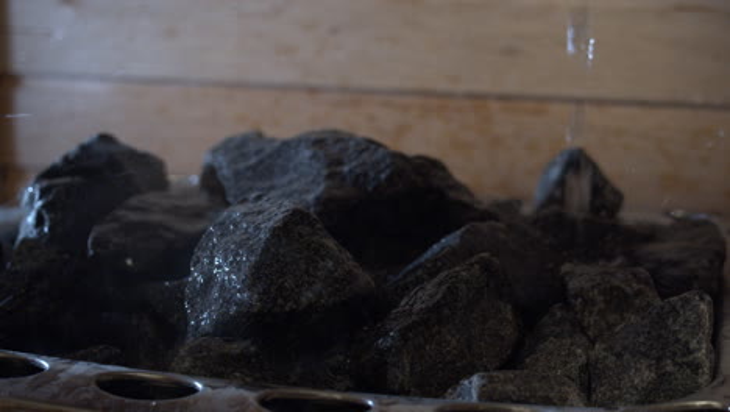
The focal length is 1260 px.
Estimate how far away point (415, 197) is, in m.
0.691
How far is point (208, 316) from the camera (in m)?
0.568
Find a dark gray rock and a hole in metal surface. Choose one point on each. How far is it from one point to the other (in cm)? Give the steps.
Dark gray rock: pixel (347, 189), depth ≈ 67.5 cm
Hole in metal surface: pixel (147, 386), depth ≈ 51.5 cm
Offset in the image plane ≈ 11.4 cm
Depth offset = 67.5 - 51.5 = 16.0 cm
Distance = √(offset in the image plane² + depth offset²) = √(11.4² + 16.0²) = 19.6 cm
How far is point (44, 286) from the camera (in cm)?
62.7
